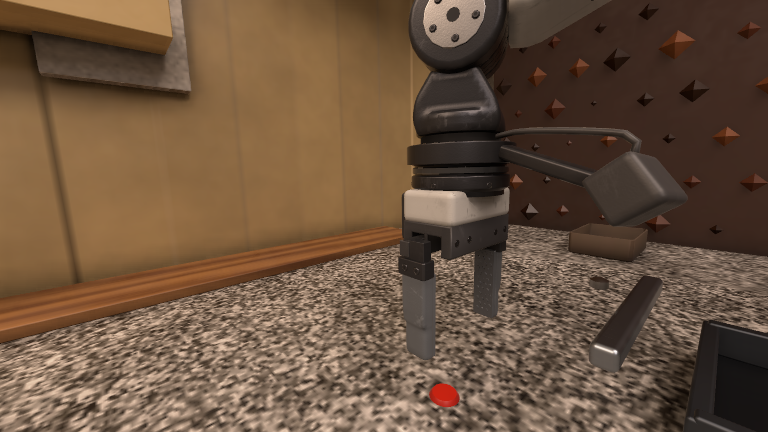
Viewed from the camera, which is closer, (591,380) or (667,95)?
(591,380)

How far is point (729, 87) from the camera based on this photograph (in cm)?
54.6

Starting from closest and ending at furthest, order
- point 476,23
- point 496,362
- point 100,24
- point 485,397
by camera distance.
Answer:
point 476,23 < point 485,397 < point 496,362 < point 100,24

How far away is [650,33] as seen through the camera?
2.015 ft

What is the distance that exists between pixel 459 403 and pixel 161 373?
0.810 ft

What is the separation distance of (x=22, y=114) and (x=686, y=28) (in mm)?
1084

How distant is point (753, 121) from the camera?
53.0cm

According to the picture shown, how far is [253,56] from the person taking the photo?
1.901ft

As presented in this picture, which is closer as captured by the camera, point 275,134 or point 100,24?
point 100,24

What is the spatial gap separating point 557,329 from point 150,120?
0.64 metres

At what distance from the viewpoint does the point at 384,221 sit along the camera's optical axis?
2.779 ft

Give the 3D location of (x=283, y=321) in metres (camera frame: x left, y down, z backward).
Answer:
(0.113, 0.119, -0.344)

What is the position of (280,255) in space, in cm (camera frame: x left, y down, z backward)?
(18.9, 7.2, -55.6)

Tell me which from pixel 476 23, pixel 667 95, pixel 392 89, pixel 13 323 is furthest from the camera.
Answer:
pixel 392 89

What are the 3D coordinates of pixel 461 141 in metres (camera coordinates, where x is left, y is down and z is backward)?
(-0.043, -0.041, -0.170)

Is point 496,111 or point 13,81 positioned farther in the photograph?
point 13,81

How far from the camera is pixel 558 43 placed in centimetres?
73.6

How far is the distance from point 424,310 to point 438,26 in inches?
6.39

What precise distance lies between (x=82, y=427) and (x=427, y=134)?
0.987ft

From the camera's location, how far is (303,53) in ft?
2.11

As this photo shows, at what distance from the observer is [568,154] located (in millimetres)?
749

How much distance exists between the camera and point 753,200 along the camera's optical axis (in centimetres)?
54.1

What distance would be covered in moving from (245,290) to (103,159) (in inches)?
11.54
